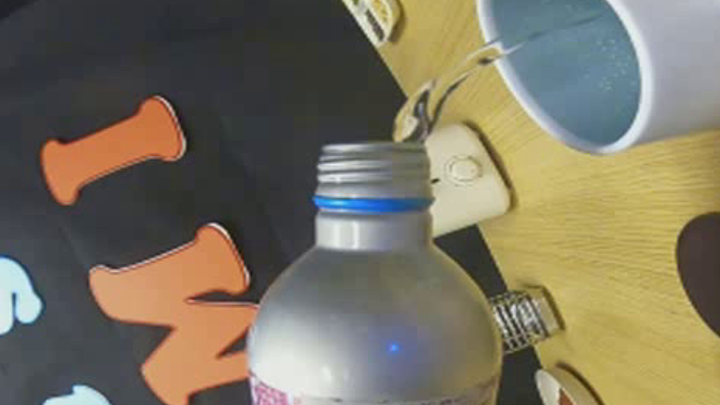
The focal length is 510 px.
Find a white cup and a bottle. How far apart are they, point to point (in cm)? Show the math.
White cup: pixel (709, 45), depth ~ 9.2 cm
Bottle: pixel (374, 339), depth ~ 10.2 cm
Offset in the image plane ~ 11.8 cm
Depth offset = 10.2 - 9.2 = 1.0 cm
Total distance = sqrt(offset in the image plane**2 + depth offset**2) = sqrt(11.8**2 + 1.0**2) = 11.8 cm
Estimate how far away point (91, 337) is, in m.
0.876
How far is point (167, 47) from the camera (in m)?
0.735
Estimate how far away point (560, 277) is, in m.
0.496
